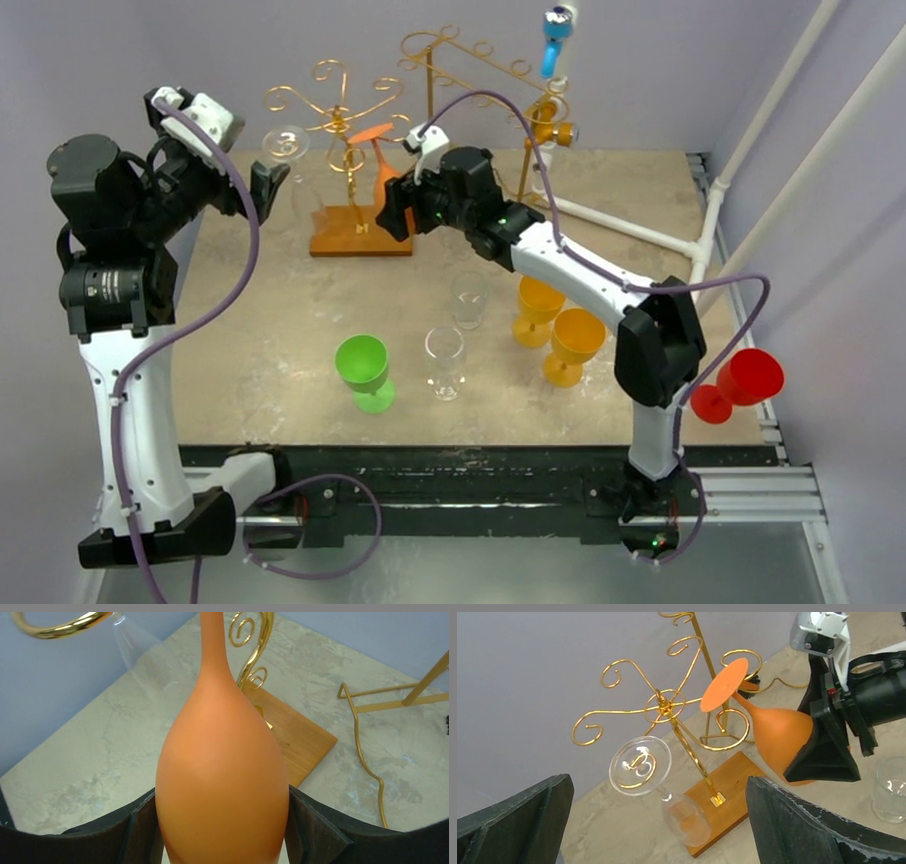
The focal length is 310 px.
### Does reaching the gold rack located at (685, 744) mean moving the hand left or right?
right

### Is the gripper going to be short of the gold rack located at (685, 744) even after moving 100mm in the direction it points? True or false?
true

